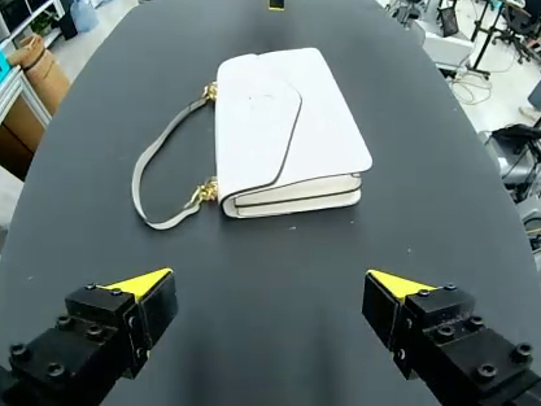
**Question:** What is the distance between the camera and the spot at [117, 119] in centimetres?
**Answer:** 33.7 centimetres.

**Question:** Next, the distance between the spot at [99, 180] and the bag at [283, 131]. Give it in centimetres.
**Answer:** 22.9 centimetres.

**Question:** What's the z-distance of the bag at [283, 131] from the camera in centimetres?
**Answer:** 24.0 centimetres.

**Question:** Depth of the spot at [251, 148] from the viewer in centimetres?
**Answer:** 23.6 centimetres.

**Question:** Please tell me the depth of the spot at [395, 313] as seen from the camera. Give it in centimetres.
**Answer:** 8.8 centimetres.

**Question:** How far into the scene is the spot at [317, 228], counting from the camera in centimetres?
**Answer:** 25.6 centimetres.

